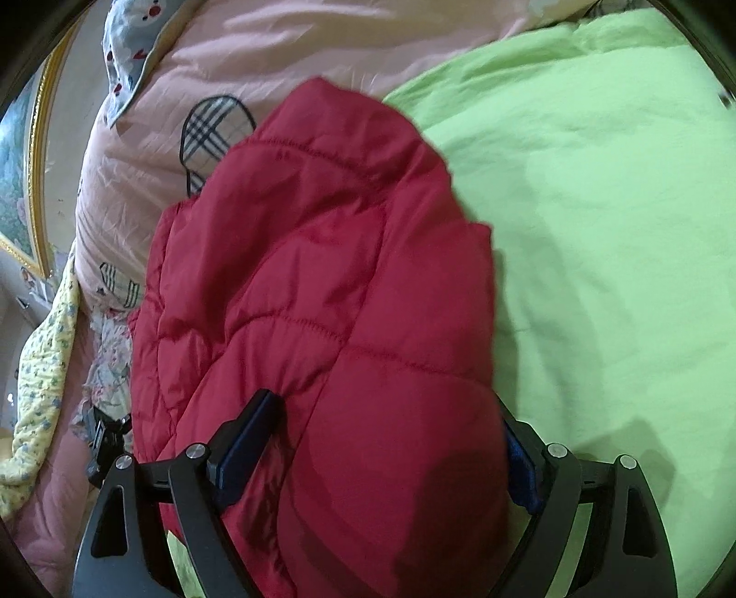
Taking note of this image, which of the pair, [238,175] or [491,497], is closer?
[491,497]

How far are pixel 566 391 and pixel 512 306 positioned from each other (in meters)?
0.049

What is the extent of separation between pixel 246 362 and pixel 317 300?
0.044 metres

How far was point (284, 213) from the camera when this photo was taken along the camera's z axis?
0.413 ft

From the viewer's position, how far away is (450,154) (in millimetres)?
179

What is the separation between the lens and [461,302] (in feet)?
0.319

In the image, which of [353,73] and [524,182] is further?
[353,73]

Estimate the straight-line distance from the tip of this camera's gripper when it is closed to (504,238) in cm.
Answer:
10.5

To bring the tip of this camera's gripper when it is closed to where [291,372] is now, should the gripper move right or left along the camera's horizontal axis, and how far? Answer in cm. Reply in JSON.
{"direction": "left", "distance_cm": 3.3}

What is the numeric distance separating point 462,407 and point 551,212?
0.374 feet

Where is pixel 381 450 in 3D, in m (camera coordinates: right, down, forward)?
(0.003, 0.043, 0.082)

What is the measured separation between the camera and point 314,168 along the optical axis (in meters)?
0.122

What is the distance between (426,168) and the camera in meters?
0.120

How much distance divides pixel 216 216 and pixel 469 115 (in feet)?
0.663

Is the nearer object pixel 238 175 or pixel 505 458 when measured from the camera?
pixel 505 458

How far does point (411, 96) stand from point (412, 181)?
0.175 metres

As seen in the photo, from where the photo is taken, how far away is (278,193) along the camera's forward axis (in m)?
0.124

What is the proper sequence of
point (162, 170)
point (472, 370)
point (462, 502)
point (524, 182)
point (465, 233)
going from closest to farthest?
point (462, 502) < point (472, 370) < point (465, 233) < point (524, 182) < point (162, 170)

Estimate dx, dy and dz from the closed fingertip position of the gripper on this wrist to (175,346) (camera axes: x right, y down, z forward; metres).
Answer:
(-0.121, -0.017, 0.013)

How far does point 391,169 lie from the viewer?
0.393 feet

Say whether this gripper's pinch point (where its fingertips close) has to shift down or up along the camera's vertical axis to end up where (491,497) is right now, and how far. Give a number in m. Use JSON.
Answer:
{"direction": "down", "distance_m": 0.022}

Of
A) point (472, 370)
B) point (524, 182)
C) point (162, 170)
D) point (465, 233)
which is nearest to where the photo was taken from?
point (472, 370)

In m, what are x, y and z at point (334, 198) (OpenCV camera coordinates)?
(-0.017, -0.054, 0.123)

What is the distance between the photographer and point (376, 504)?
7.5 cm

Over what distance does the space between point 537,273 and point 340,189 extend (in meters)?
0.102

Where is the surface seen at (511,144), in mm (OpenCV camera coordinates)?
(93, -114, 148)

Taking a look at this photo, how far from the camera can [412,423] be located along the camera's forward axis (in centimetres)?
8.2
